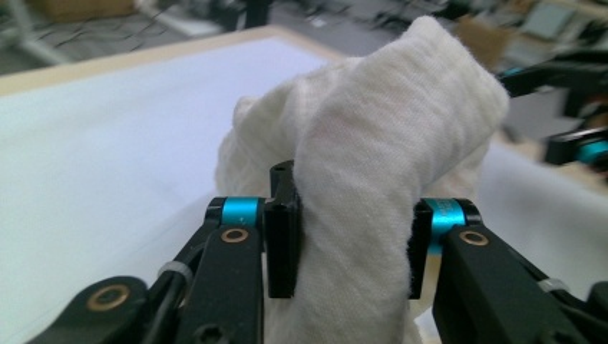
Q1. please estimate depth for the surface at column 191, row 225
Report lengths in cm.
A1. 20.5 centimetres

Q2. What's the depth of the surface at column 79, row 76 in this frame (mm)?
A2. 312 millimetres

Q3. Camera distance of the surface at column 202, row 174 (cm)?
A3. 24.3 centimetres

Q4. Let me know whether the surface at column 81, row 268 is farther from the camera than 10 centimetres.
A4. yes

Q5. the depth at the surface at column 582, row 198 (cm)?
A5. 33.2 centimetres

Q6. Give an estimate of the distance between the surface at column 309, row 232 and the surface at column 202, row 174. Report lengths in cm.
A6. 18.4 centimetres

